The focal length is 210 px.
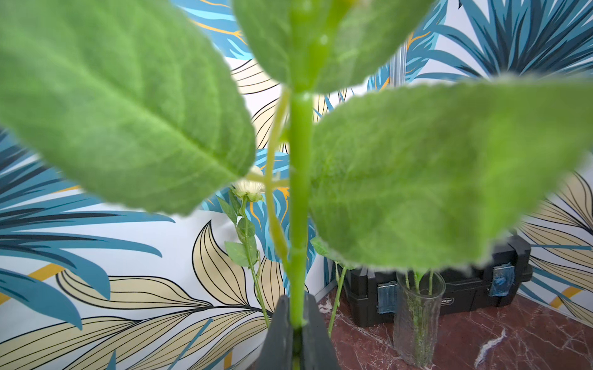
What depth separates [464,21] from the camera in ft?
1.686

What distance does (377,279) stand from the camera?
45.7 centimetres

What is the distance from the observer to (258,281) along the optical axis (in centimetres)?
50.9

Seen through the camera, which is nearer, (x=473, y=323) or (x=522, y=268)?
(x=522, y=268)

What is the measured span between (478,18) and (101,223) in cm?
84.5

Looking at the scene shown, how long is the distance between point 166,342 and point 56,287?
20.2 centimetres

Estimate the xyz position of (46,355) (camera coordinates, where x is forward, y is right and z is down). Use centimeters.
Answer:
(29.2, -34.8, 22.2)

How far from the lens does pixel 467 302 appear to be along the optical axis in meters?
0.509

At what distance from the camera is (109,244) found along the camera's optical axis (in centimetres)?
31.3

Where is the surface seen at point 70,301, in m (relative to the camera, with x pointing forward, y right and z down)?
(0.298, -0.321, 0.155)

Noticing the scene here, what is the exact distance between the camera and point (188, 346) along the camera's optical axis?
425 millimetres

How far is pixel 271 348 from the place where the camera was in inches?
2.53

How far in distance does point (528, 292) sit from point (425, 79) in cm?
63.3

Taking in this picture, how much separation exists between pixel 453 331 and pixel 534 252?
30.8 centimetres

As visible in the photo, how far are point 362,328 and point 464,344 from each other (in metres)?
0.218

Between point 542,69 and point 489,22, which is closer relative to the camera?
point 542,69

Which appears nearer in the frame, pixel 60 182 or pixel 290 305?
pixel 290 305

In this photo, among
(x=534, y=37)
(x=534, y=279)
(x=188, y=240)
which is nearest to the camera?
(x=188, y=240)

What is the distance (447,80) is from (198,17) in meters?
0.621

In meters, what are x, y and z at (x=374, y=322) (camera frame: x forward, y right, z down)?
(0.520, 0.192, 0.317)

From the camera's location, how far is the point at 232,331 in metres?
0.484

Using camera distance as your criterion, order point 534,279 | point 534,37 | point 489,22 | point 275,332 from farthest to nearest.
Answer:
point 534,279, point 489,22, point 534,37, point 275,332

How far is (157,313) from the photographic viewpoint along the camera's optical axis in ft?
1.233
